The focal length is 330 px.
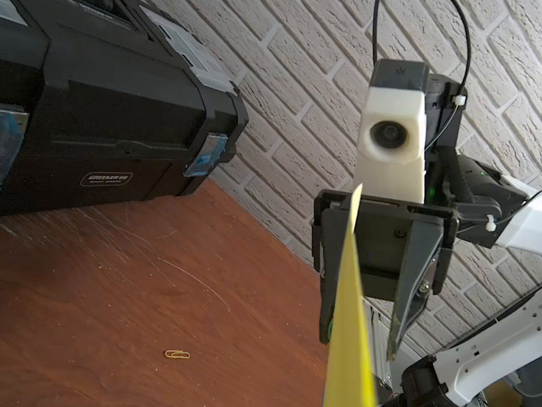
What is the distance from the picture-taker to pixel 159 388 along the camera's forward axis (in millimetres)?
349

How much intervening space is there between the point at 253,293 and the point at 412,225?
0.388m

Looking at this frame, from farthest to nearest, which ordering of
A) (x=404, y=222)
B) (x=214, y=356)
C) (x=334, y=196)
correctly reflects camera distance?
(x=214, y=356) → (x=334, y=196) → (x=404, y=222)

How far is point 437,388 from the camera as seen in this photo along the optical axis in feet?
1.352

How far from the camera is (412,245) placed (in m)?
0.174

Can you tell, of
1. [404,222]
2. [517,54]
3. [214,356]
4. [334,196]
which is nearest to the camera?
[404,222]

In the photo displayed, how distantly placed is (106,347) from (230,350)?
0.462 ft

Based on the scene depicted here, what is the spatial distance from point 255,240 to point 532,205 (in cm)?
46.2

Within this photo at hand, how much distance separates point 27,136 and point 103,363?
0.193 metres

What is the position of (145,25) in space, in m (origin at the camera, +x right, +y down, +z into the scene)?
(-0.142, -0.195, 0.464)

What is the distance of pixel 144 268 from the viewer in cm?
44.5

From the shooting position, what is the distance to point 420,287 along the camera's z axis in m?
0.171

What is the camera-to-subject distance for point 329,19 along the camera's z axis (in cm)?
58.6

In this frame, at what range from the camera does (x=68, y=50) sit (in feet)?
1.045

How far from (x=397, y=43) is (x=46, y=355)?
60.8cm

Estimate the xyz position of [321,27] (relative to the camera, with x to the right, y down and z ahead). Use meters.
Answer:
(0.092, -0.278, 0.593)

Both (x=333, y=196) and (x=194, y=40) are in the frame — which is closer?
(x=333, y=196)

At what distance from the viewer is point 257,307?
1.693ft

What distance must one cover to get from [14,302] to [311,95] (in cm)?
49.8

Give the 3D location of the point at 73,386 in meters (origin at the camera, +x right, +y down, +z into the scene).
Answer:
(-0.165, 0.149, 0.312)

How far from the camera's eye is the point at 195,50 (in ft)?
1.716

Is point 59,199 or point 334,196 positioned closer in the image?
point 334,196

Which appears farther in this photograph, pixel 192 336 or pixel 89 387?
pixel 192 336
